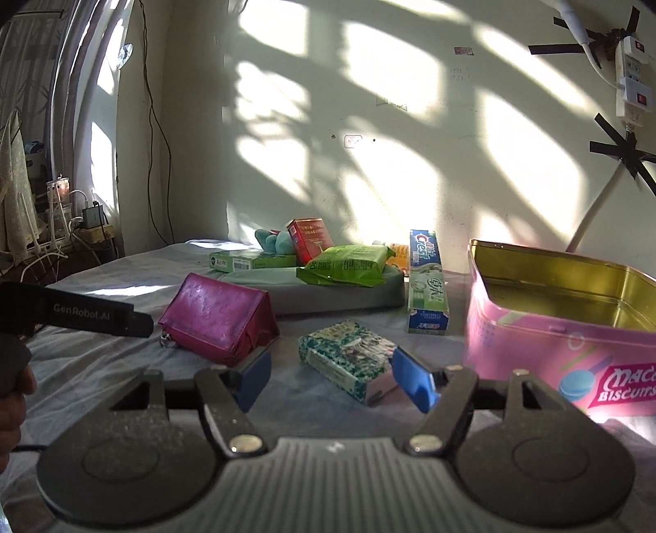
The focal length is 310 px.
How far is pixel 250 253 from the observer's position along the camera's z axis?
500 mm

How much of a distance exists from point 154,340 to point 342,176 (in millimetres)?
419

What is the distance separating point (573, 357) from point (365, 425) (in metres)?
0.143

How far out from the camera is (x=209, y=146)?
63.6 cm

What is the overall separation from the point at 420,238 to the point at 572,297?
0.896 feet

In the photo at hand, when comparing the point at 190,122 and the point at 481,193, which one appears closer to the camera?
the point at 481,193

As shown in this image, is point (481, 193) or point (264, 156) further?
point (264, 156)

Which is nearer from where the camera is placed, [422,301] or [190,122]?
[422,301]

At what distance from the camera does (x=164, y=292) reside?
14.96 inches

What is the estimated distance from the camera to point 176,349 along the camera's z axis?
24.9 centimetres

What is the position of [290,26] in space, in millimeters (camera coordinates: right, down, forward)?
(-95, -530, 459)

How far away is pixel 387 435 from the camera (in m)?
0.167

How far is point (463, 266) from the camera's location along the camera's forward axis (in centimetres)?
49.6

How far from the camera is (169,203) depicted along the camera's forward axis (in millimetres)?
750

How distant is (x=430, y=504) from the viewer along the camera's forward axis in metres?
0.039

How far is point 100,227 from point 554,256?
96.0 cm

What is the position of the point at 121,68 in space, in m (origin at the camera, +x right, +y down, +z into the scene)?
(-0.571, -0.570, 0.502)
